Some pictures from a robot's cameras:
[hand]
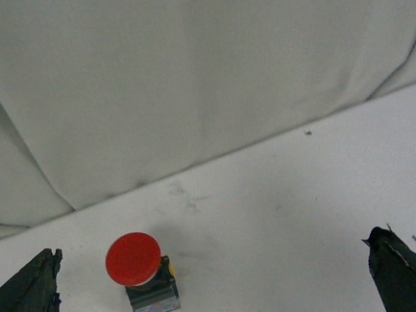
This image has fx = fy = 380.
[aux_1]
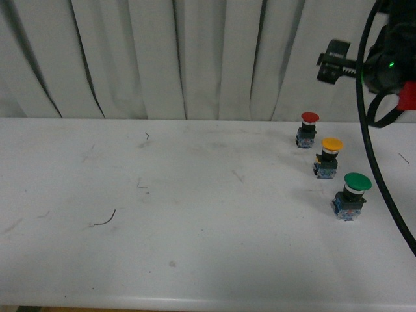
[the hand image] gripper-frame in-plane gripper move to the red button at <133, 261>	left 30 millimeters / down 110 millimeters
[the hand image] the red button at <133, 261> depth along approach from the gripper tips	109 millimeters
